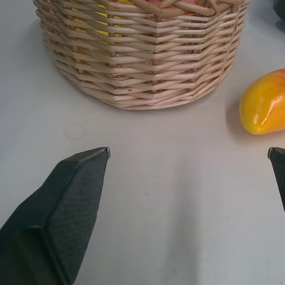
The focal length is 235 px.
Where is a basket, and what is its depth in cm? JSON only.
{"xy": [143, 53], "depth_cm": 17.2}
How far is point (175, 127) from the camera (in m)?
0.216
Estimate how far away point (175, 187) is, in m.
0.181
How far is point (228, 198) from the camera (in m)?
0.184
